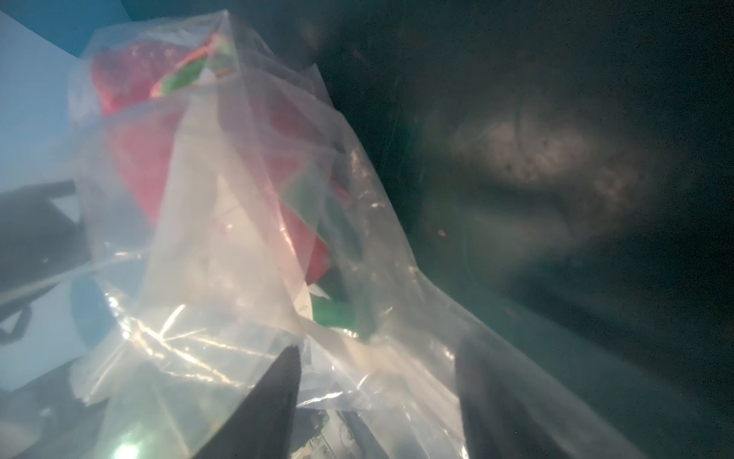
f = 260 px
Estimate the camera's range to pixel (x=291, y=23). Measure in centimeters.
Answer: 12.2 centimeters.
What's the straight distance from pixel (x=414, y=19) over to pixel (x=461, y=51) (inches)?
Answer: 0.7 inches.
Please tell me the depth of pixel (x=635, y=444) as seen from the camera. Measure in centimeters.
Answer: 9.2 centimeters.
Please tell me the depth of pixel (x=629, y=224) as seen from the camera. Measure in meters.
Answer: 0.064 meters.
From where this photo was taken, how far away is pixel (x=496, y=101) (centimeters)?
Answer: 7.3 centimeters.
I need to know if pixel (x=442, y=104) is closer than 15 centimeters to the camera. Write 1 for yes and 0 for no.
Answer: 1
